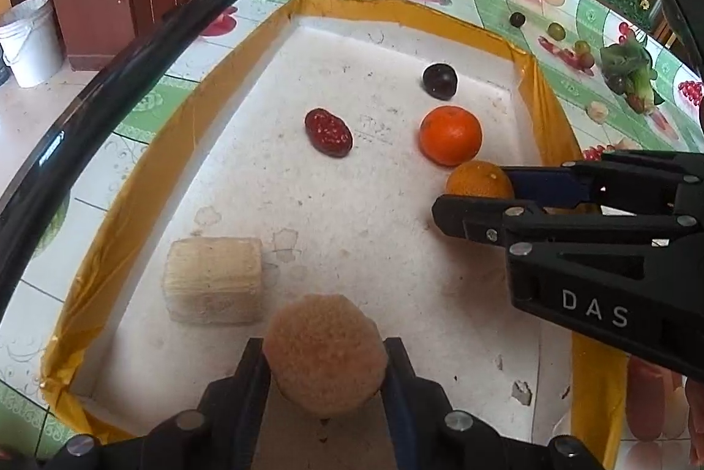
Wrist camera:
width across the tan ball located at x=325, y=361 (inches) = 1.3
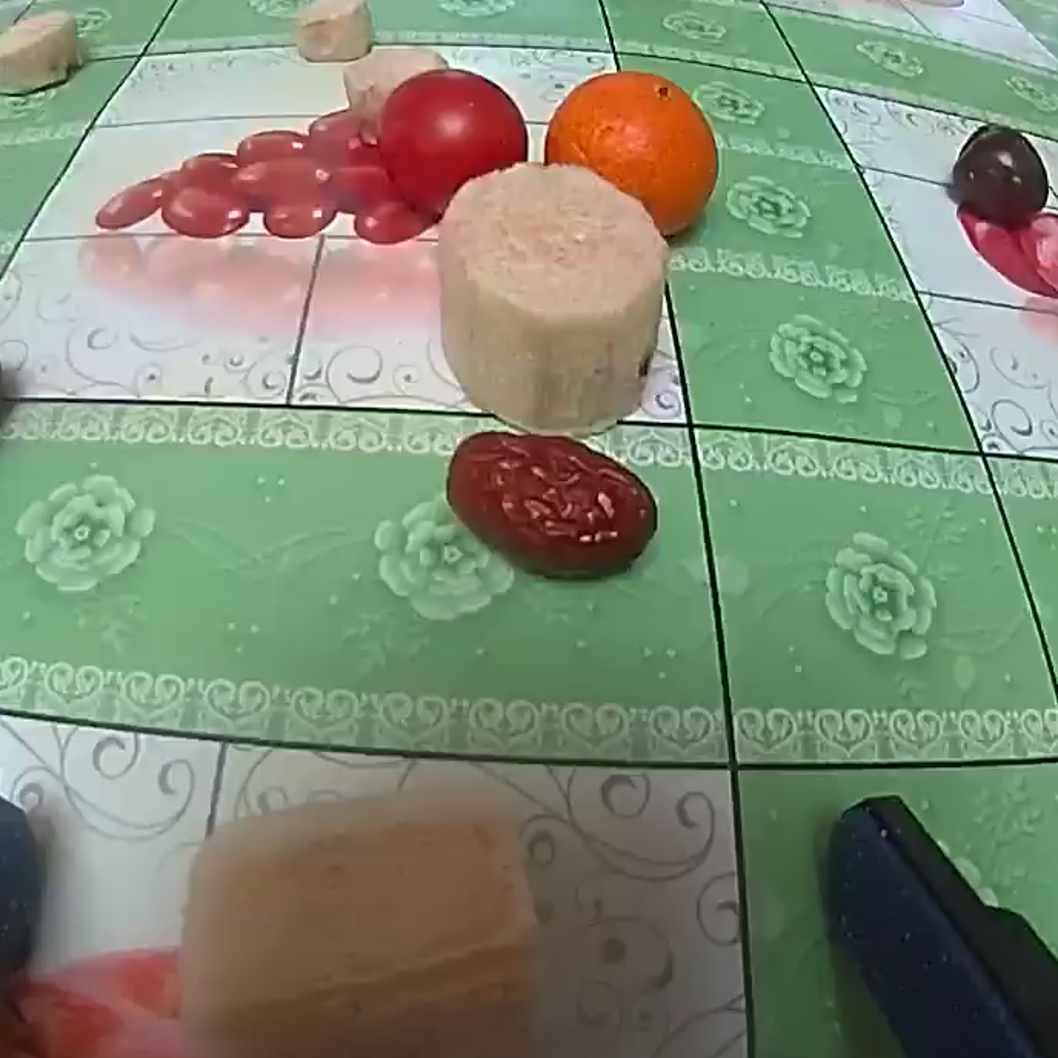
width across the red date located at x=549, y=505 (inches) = 0.8
